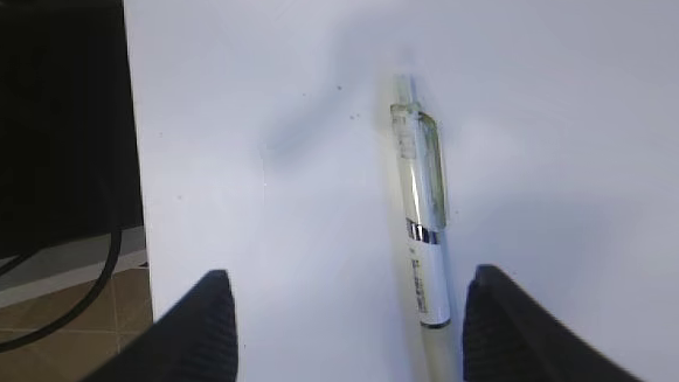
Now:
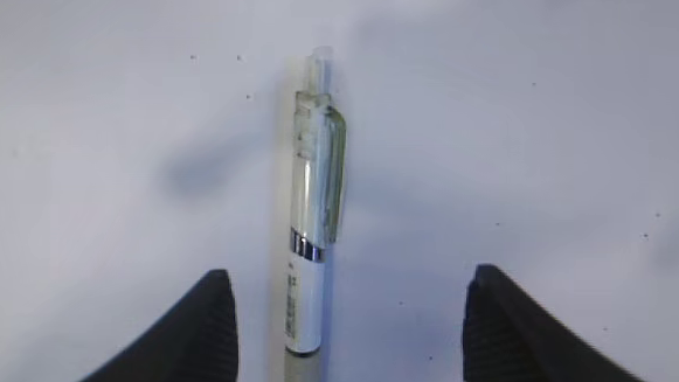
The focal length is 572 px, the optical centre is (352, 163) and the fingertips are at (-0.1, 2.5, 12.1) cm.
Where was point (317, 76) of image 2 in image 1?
[405, 89]
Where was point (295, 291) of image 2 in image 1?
[419, 272]
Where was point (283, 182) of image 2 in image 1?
[393, 181]
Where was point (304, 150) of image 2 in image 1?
[405, 151]
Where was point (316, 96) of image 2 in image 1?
[407, 105]
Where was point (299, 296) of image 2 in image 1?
[424, 275]
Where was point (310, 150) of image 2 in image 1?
[410, 150]
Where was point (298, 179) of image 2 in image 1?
[405, 176]
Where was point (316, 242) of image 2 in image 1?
[430, 227]
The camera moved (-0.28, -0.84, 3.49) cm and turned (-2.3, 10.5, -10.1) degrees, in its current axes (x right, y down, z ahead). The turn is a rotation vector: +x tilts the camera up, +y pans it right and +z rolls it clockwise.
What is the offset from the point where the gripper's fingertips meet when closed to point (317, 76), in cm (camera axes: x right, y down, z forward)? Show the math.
Match in image 1: (405, 89)
Lens distortion: small
Without the rotation = (405, 89) rotated by (2.3, -10.5, 10.1) degrees = (315, 67)
Shift in y = 67 - 76 = -9 px, too small to triangulate
Depth ≈ 17.1 cm
Right of the camera = (x - centre x) * depth / focal length = (317 - 352) * 17.1 / 572 = -1.0 cm
Down from the camera = (y - centre y) * depth / focal length = (76 - 163) * 17.1 / 572 = -2.6 cm
Offset = (right, down, depth) - fingertips = (-1.0, -2.6, 17.1) - (-0.1, 2.5, 12.1) = (-0.9, -5.1, 5.0) cm
Is that point where the fingertips would close? no
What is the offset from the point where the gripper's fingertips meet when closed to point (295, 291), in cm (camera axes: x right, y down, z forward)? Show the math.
Match in image 1: (419, 272)
Lens distortion: small
Without the rotation = (419, 272) rotated by (2.3, -10.5, 10.1) degrees = (296, 249)
Shift in y = 249 - 291 = -42 px
Pixels from centre = 249 - 163 = 86 px
Depth = (focal length * move down - pixels from centre * move ahead) / shift = (572 * (-0.84) - 86 * 3.49) / (-42) = (-480.48 - 300.14) / (-42) = -780.62 / (-42) = 18.6 cm
Right of the camera = (x - centre x) * depth / focal length = (295 - 352) * 18.6 / 572 = -1.9 cm
Down from the camera = (y - centre y) * depth / focal length = (291 - 163) * 18.6 / 572 = 4.2 cm
Offset = (right, down, depth) - fingertips = (-1.9, 4.2, 18.6) - (-0.1, 2.5, 12.1) = (-1.8, 1.7, 6.5) cm
Is that point where the fingertips would close? no
